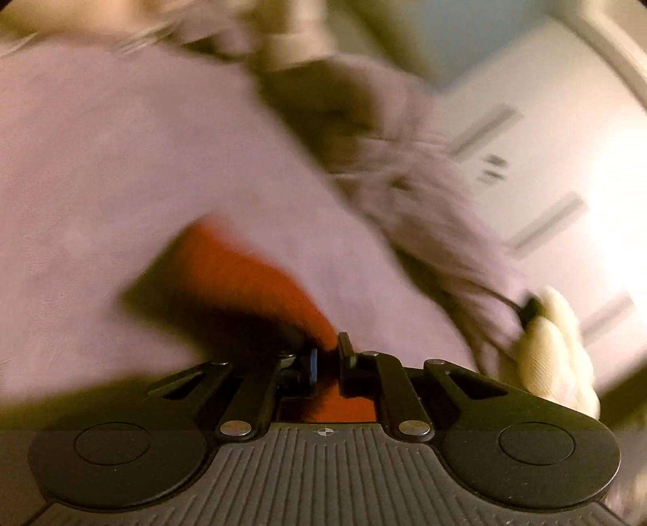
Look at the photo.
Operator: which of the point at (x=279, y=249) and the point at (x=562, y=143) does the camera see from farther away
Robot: the point at (x=562, y=143)
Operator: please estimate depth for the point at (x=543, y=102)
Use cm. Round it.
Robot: approx. 154 centimeters
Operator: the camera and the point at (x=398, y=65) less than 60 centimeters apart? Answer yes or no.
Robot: no
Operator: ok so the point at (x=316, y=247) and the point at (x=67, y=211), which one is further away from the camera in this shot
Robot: the point at (x=316, y=247)
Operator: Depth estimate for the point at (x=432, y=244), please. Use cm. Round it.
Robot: approx. 48 centimeters
